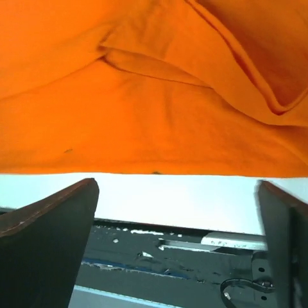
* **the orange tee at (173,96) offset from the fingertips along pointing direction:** 100 mm
